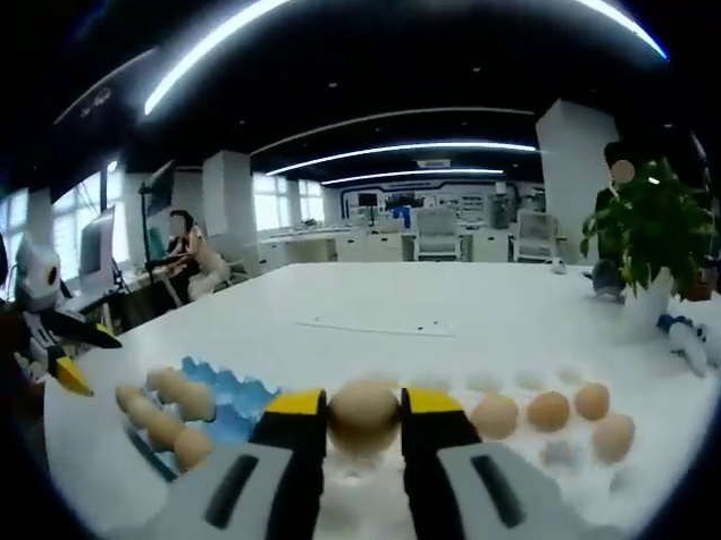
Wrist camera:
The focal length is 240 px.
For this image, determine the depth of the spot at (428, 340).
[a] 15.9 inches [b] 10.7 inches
[b]
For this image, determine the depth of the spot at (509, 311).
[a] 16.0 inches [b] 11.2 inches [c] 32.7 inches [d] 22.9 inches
[b]
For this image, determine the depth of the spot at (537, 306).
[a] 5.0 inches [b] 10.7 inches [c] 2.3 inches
[b]
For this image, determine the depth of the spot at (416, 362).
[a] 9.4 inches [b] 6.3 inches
[a]
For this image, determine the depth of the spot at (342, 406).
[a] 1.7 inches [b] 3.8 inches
[b]
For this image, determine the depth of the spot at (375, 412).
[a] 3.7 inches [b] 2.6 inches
[a]
